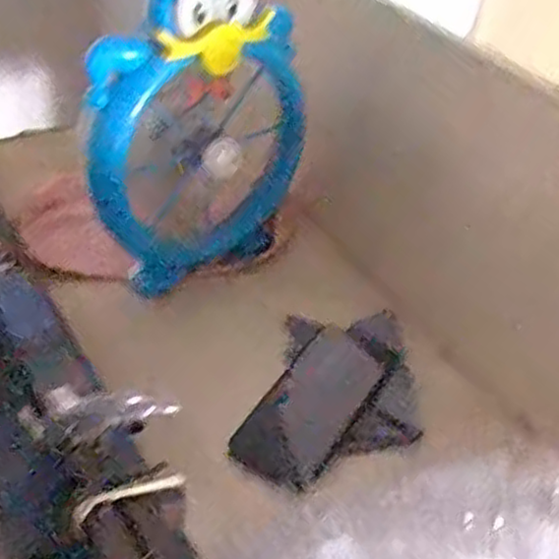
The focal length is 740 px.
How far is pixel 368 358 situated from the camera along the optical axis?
2.152 feet

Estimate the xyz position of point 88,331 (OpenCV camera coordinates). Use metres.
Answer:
(-0.193, 0.052, 0.736)

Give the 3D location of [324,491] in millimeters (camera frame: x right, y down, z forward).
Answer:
(33, 158, 549)

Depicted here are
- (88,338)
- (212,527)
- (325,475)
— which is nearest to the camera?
(212,527)

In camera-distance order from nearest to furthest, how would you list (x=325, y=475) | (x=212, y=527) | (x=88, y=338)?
1. (x=212, y=527)
2. (x=325, y=475)
3. (x=88, y=338)

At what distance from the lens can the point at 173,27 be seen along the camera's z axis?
584 millimetres

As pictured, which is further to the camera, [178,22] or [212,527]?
[178,22]

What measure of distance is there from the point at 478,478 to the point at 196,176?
0.401 m

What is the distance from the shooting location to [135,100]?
1.985 ft

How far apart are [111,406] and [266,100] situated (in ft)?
1.268

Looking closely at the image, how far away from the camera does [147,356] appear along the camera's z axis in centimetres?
76.0

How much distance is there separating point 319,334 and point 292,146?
0.197 m

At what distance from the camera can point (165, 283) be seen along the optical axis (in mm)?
758

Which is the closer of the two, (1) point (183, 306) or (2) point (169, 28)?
(2) point (169, 28)

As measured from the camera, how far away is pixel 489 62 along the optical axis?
592 millimetres

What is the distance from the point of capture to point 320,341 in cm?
67.7

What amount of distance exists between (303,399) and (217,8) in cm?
33.3

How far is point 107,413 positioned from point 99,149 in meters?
0.274

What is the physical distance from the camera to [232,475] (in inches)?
22.80

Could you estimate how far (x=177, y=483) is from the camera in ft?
1.256

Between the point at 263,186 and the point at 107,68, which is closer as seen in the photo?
the point at 107,68

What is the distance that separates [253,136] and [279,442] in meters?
0.301

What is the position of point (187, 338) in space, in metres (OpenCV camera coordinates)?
(-0.097, 0.061, 0.770)
